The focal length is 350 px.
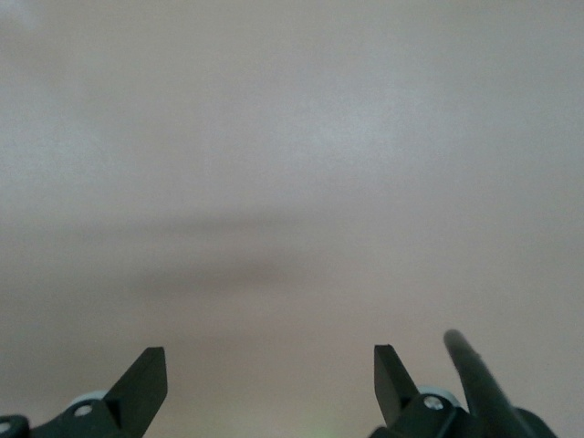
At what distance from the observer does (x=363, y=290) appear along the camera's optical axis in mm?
650

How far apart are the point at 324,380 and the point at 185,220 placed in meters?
0.401

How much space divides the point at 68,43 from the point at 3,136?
0.662 ft

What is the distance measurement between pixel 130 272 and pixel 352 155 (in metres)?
0.455

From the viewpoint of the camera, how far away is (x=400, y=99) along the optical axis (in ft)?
1.973

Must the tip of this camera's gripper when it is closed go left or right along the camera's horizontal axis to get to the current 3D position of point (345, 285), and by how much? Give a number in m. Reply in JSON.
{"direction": "right", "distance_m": 0.105}

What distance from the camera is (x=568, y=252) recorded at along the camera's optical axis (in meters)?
0.636

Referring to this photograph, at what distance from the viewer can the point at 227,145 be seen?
615 millimetres

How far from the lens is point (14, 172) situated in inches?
24.58

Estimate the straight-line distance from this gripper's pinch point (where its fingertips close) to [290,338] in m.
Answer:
0.525

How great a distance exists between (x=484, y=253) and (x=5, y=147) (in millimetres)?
877

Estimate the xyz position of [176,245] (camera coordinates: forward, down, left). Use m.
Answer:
(0.641, 0.045, 0.214)

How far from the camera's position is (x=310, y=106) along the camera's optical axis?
0.605 metres

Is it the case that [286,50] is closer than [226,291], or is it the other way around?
[286,50]

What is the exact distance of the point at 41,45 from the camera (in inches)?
23.44

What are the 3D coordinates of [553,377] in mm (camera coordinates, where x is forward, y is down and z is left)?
(669, 300, -496)

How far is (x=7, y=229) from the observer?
0.638m

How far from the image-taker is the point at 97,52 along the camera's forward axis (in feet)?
1.955

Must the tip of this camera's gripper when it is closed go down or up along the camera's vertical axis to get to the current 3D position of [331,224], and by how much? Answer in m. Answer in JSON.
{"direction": "up", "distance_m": 0.052}

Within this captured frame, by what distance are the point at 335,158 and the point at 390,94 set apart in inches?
5.58

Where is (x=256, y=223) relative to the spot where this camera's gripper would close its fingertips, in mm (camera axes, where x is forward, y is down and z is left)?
(470, -55, 56)

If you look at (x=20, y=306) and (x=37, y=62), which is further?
(x=20, y=306)

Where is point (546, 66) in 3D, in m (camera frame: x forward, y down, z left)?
(0.592, -0.261, -0.426)

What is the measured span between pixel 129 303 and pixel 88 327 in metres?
0.095

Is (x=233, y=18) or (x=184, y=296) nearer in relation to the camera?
(x=233, y=18)
